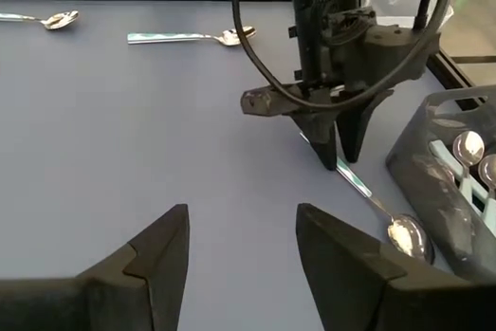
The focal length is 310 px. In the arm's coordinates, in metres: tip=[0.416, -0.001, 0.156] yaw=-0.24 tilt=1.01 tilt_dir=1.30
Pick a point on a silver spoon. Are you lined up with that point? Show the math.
Silver spoon: pixel (408, 237)
Where the gripper would land if it went straight down: (212, 324)
Gap right in the picture: about 0.182 m
Gap up in the picture: about 0.074 m
Picture right, in the arm's axes = (cos(yaw), sin(yaw)) = (cos(-0.24), sin(-0.24)) = (0.971, -0.238)
Picture up, in the arm's axes = (-sin(yaw), cos(yaw)) = (0.238, 0.971)
Move = gap right * picture right + gap up * picture up = 0.182 * (0.971, -0.238) + 0.074 * (0.238, 0.971) = (0.194, 0.029) m
Goal = tip + move = (0.416, -0.001) + (0.194, 0.029) = (0.610, 0.028) m
Distance to move = sqrt(0.194^2 + 0.029^2) = 0.196 m
Lined up (within 0.02 m)? 0.196 >= 0.02, so no
